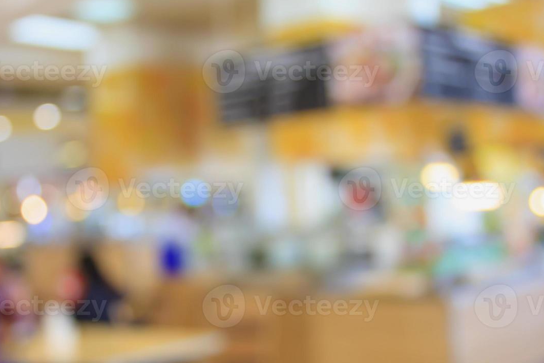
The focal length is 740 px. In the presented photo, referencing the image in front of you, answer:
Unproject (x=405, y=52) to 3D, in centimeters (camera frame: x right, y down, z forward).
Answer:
(94, -91, 527)

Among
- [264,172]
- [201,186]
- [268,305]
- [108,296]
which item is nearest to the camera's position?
[108,296]

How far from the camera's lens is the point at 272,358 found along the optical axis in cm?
438

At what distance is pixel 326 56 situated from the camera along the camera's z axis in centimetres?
567

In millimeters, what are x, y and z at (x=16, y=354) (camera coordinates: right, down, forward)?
(-1243, 839, 3575)

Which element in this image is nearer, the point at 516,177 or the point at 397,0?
the point at 397,0

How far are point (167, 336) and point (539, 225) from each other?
5053 mm

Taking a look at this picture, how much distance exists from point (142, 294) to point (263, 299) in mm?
1794

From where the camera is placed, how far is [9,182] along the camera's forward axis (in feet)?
37.5

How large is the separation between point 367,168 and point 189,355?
3975 millimetres

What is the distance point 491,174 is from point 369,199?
148 cm

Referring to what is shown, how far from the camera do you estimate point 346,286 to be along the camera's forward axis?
550cm

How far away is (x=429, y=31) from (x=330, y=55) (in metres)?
0.75

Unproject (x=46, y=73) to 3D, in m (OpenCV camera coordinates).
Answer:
(-2.76, -1.32, 9.10)

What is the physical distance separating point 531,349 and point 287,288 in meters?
1.87

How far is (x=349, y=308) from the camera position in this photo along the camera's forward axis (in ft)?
17.4

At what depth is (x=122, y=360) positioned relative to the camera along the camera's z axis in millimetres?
3193

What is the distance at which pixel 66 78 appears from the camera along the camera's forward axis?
31.2 feet

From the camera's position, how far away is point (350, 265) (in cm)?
580

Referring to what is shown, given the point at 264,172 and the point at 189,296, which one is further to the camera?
the point at 264,172

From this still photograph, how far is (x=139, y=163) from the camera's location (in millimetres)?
8018

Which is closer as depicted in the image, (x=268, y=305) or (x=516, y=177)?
(x=268, y=305)

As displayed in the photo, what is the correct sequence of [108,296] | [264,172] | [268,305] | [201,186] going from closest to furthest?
[108,296], [268,305], [264,172], [201,186]
